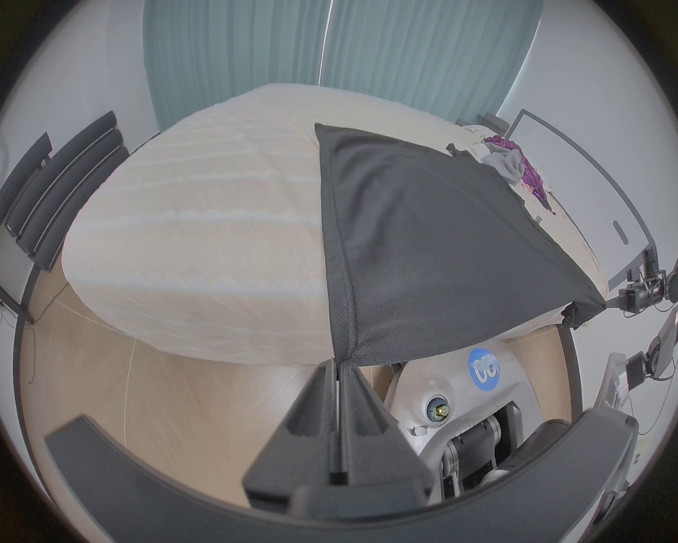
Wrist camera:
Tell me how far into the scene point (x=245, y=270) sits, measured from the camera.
6.0 inches.
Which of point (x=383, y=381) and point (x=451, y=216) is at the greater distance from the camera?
Point (x=383, y=381).
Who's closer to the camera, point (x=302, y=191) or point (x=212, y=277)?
Point (x=212, y=277).
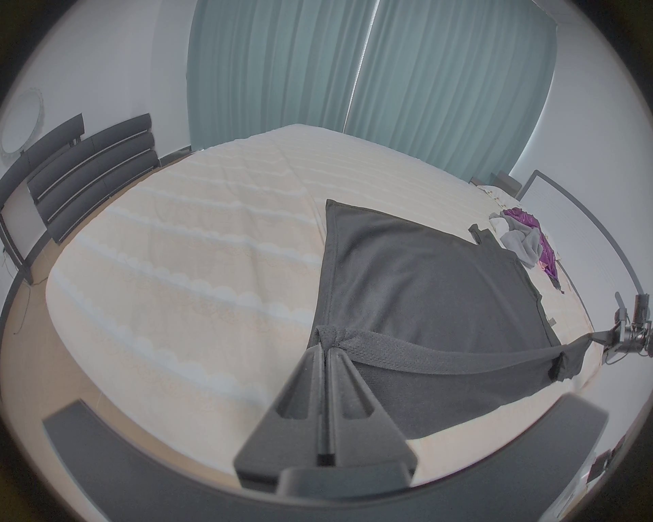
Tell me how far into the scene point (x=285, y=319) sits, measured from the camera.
6.3 inches.
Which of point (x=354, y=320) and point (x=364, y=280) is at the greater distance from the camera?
Point (x=364, y=280).
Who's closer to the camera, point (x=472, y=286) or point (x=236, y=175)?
Point (x=472, y=286).
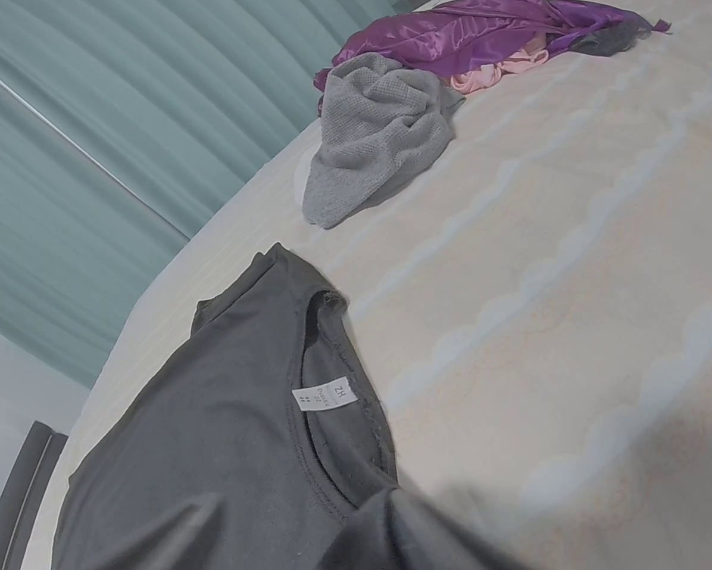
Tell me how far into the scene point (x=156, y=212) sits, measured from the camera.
54.7 inches.
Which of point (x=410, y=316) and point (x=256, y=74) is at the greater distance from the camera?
Point (x=256, y=74).
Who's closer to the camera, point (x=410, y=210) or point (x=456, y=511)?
Point (x=456, y=511).
